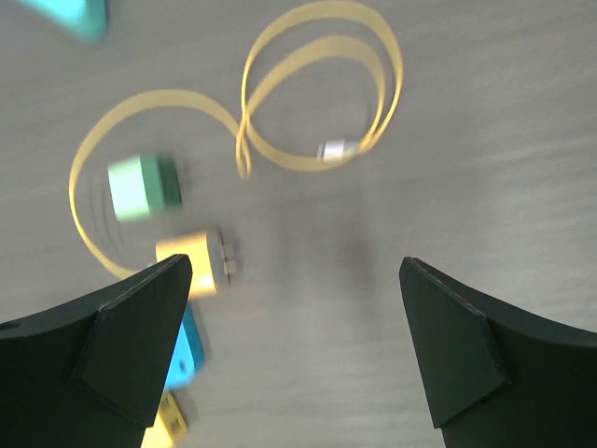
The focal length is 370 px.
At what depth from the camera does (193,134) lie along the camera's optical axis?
0.302m

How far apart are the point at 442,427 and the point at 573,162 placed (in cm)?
22.2

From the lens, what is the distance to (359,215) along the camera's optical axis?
0.893 feet

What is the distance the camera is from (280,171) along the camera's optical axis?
28.6 centimetres

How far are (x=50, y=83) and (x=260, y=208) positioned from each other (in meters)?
0.235

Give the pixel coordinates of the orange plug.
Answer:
[195, 261]

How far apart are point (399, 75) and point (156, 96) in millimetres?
201

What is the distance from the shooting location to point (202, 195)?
0.298 metres

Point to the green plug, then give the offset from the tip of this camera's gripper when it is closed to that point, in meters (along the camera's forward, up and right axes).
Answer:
(142, 185), offset (0.134, 0.048, -0.120)

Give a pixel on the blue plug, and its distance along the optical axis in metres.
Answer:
(184, 359), 0.280 metres

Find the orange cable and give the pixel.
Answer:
[395, 79]

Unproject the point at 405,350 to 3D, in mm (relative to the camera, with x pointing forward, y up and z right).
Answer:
(262, -91, 76)

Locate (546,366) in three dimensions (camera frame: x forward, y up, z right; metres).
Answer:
(0.062, -0.025, 0.042)

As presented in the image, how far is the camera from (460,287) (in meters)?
0.111

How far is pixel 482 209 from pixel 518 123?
0.210 ft

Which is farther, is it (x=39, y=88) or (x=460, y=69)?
(x=39, y=88)

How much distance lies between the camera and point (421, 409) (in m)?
0.258

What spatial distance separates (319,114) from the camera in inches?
11.03

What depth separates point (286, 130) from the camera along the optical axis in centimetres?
28.5

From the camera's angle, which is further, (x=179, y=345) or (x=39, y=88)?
(x=39, y=88)

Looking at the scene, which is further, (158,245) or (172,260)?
(158,245)
